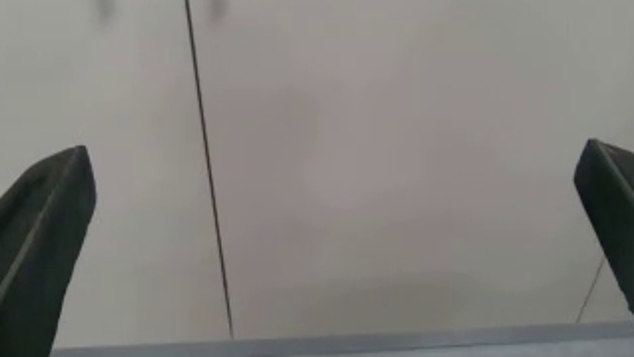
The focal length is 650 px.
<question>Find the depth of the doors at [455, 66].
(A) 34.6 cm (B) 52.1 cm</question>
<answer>(B)</answer>
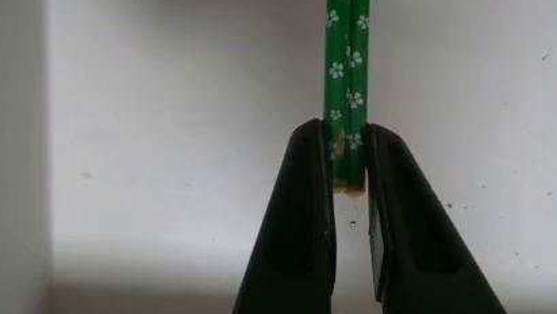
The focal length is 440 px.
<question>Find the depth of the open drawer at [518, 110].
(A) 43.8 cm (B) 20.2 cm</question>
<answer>(B)</answer>
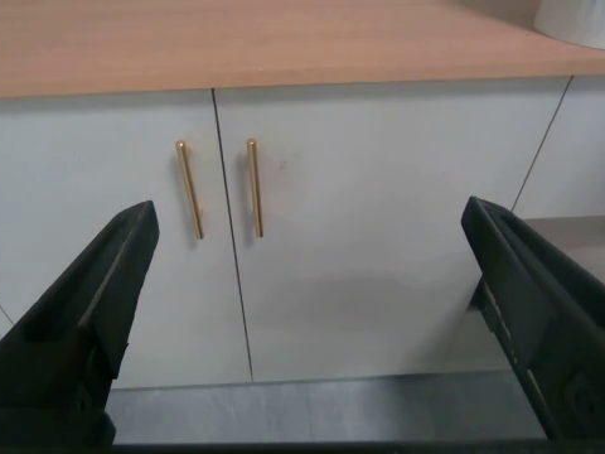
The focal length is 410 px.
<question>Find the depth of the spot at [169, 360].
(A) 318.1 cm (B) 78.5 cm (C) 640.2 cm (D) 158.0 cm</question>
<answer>(B)</answer>
